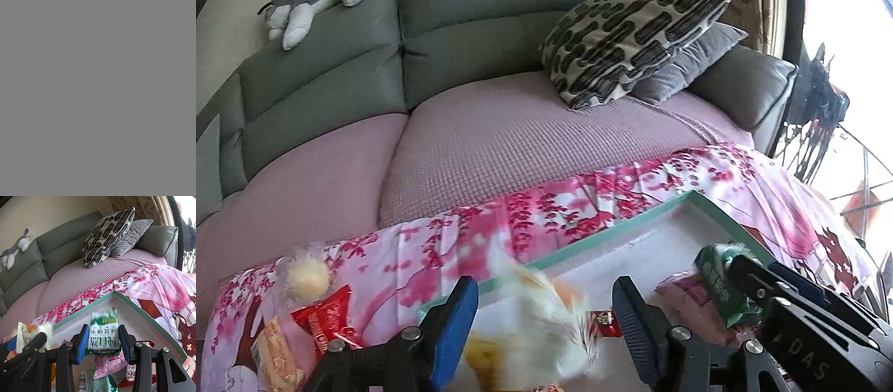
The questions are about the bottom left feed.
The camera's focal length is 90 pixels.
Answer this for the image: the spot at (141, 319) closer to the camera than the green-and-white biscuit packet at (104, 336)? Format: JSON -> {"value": false}
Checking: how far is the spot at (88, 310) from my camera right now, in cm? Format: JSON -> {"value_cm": 23.8}
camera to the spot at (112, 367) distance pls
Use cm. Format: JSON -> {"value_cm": 9.9}
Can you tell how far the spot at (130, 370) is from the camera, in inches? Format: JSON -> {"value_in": 3.7}
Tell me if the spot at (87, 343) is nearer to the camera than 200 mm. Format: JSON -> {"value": true}
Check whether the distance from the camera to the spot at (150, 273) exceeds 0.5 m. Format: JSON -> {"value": false}
